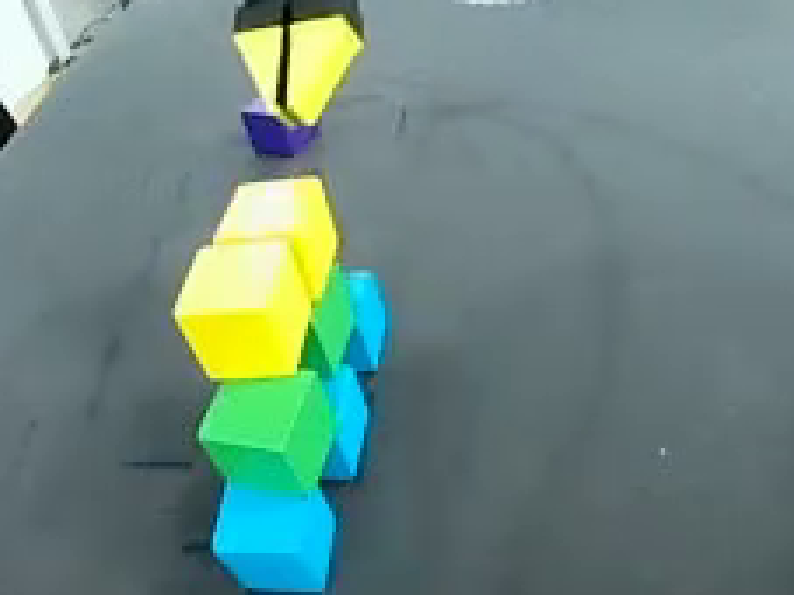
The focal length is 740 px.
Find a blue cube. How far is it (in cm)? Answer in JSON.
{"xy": [278, 533], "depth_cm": 22.4}
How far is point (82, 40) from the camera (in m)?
2.634
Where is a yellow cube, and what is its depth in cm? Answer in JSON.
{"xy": [246, 306], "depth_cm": 20.3}
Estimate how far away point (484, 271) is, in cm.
32.7
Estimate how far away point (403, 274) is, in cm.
33.3
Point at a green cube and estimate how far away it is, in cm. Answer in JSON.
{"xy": [271, 428], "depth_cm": 21.3}
